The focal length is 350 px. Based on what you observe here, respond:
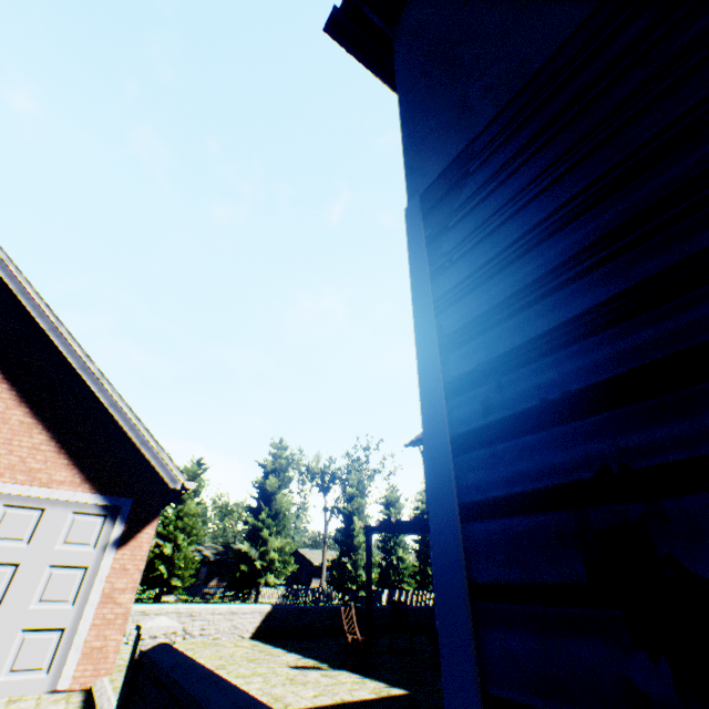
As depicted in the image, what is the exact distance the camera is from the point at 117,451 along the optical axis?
779 cm

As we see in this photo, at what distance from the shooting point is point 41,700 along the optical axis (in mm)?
5578

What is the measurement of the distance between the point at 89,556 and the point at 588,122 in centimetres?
942

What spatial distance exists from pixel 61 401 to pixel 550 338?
31.2ft

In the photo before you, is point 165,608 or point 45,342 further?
point 165,608

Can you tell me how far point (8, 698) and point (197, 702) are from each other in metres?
6.32

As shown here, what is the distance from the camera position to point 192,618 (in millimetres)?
10336

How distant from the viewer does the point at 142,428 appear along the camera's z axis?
7719 mm

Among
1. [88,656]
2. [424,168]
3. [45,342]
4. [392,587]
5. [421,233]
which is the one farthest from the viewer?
[392,587]

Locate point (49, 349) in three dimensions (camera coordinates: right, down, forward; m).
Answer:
(-6.80, -0.11, 7.89)

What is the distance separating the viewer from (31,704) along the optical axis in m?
5.45

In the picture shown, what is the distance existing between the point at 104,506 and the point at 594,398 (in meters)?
9.08

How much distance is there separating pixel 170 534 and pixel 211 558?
85.4 ft

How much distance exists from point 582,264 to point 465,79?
5.96 feet

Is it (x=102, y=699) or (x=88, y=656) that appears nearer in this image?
(x=102, y=699)

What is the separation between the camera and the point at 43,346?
25.8 feet

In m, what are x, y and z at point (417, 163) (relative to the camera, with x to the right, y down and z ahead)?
(0.43, -1.31, 2.43)

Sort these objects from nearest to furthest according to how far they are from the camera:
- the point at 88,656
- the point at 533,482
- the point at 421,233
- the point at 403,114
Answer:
the point at 533,482
the point at 421,233
the point at 403,114
the point at 88,656

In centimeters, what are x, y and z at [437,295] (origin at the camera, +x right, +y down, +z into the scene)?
(41, -29, 175)

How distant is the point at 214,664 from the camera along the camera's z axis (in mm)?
7316

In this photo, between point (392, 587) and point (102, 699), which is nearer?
point (102, 699)

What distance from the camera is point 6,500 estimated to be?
257 inches

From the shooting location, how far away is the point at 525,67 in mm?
1767
